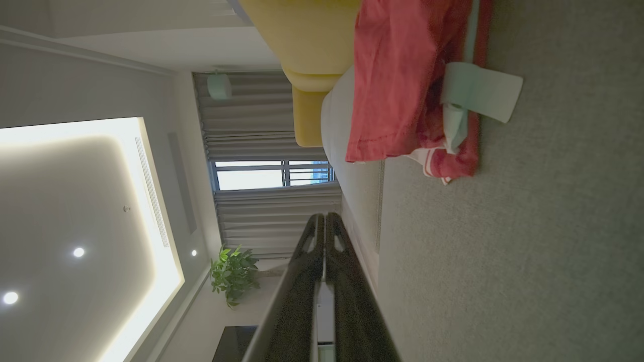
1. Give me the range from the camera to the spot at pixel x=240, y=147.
That's 12ft.
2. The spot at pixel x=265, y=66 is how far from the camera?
Roughly 10ft.
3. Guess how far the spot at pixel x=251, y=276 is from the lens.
12ft from the camera.
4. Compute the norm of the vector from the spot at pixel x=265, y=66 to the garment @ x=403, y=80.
Straight line: 11ft.
